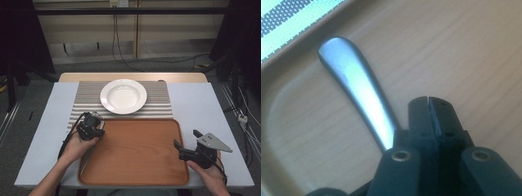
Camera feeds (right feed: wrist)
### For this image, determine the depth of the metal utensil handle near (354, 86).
10.8 cm

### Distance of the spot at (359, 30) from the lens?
12.6 cm

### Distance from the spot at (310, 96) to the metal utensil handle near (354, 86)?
2.5 cm

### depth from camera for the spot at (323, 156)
11.2 cm

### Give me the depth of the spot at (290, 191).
10.4 cm

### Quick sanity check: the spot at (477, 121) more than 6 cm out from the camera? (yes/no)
Yes

